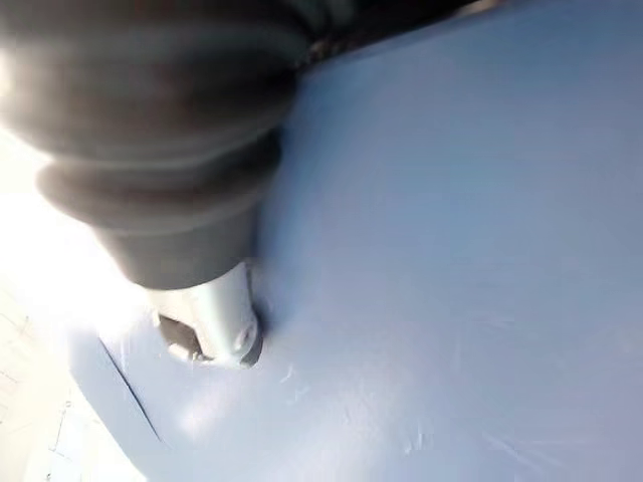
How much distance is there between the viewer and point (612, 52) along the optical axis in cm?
4.9

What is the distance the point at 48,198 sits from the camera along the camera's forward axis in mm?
70

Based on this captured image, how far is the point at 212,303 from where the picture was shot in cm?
9.3

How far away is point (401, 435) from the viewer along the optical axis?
0.414ft

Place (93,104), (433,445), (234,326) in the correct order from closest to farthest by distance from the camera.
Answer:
1. (93,104)
2. (234,326)
3. (433,445)

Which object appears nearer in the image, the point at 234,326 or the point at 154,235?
the point at 154,235

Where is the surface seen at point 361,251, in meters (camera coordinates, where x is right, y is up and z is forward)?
(0.017, 0.002, 0.096)

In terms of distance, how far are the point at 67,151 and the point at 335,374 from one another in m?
0.098

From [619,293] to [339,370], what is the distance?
7.6 centimetres

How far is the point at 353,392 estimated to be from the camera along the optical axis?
0.115m

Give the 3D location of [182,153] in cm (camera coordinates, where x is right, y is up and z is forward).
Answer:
(-2.4, 2.0, 6.1)

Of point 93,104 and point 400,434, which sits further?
point 400,434

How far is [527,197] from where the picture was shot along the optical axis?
68 mm

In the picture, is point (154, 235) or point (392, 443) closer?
point (154, 235)

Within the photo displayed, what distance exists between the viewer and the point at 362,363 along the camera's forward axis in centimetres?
9.8

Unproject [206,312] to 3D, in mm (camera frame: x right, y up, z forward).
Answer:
(-30, -16, 94)

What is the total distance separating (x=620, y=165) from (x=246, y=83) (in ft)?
0.230

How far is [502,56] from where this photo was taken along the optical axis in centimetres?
5.6

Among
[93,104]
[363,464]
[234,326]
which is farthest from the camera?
[363,464]

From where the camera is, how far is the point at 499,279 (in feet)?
0.244

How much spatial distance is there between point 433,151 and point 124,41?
61 mm

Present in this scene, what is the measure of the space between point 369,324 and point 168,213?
6.0 cm
